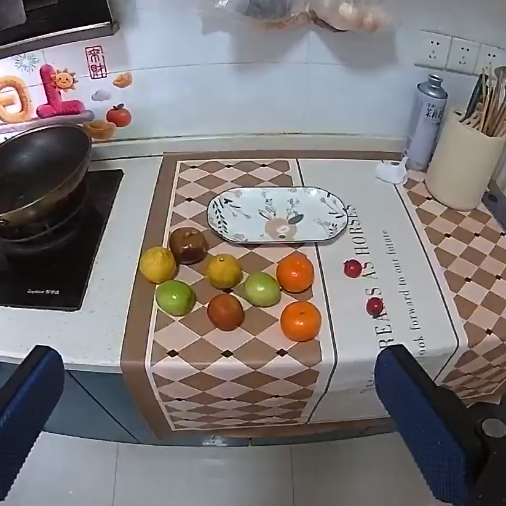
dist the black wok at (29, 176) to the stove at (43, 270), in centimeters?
25.1
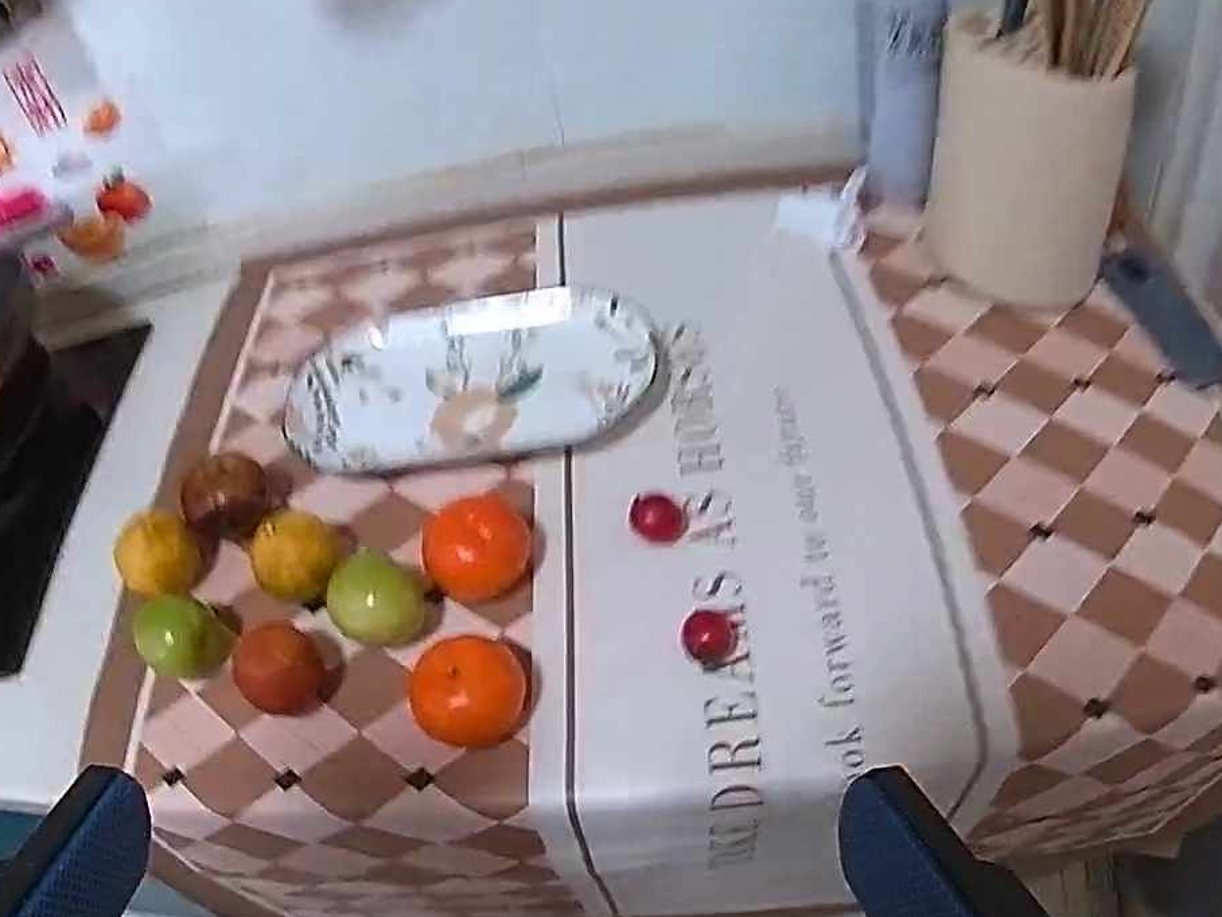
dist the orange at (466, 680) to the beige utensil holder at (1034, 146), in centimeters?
52.7
